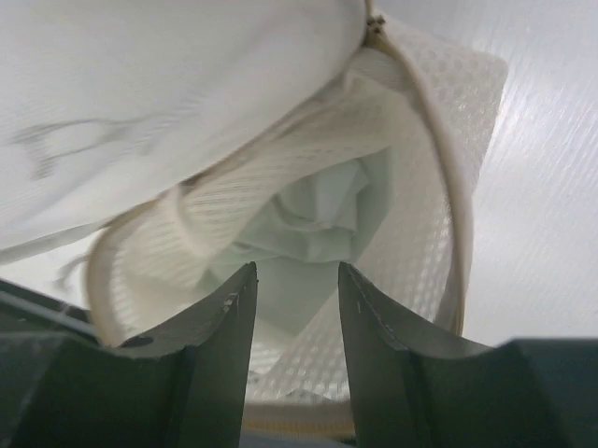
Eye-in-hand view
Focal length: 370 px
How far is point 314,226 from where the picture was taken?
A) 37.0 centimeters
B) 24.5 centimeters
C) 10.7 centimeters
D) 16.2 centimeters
D)
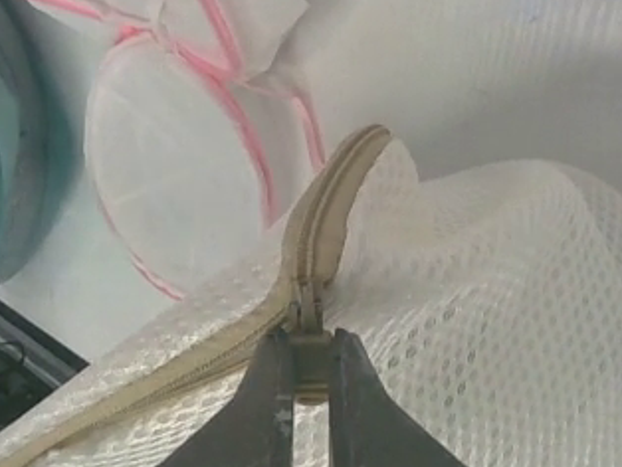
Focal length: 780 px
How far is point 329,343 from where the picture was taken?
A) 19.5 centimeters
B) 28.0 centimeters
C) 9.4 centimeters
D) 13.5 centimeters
D)
